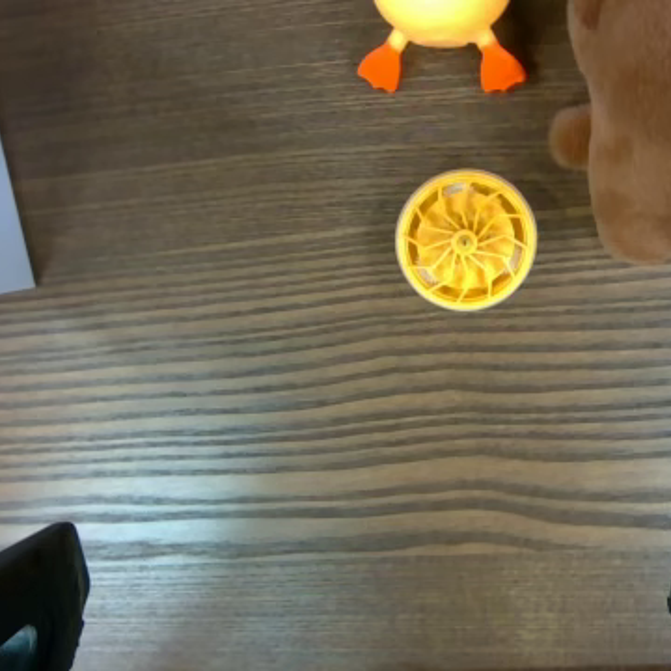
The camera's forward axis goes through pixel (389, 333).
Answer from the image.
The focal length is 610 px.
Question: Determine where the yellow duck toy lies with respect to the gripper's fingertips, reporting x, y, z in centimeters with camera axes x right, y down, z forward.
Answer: (1.7, -13.6, 10.4)

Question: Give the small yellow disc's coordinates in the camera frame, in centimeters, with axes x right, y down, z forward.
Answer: (2.8, -4.1, 21.9)

